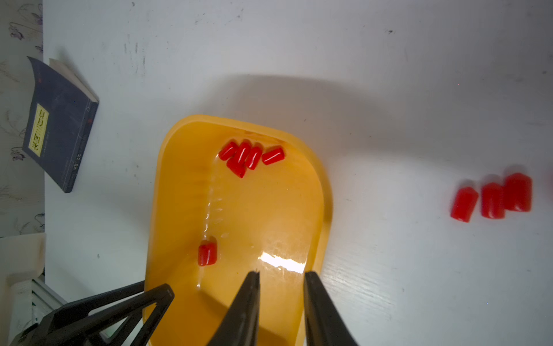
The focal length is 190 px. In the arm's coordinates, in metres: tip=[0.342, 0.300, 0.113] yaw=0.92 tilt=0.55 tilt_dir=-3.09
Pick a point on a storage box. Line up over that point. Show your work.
Storage box: pixel (281, 261)
Spot straight below the gripper: (316, 223)
Gap right in the picture ≈ -0.036 m
Gap up in the picture ≈ -0.042 m
Picture right, in the arm's axes = (cos(yaw), sin(yaw)) = (cos(0.92), sin(0.92)) = (0.606, 0.796)
Picture up, in the arm's axes = (-sin(yaw), cos(yaw)) = (-0.796, 0.606)
Move = gap right × picture right + gap up × picture up = -0.036 × (0.606, 0.796) + (-0.042) × (-0.796, 0.606) = (0.012, -0.054) m
Goal = tip + move = (0.342, 0.300) + (0.012, -0.054) = (0.354, 0.246) m
Distance to move = √(0.012² + (-0.054)²) = 0.055 m
Lined up before the move (within 0.02 m)? 0.055 ≥ 0.02, so no
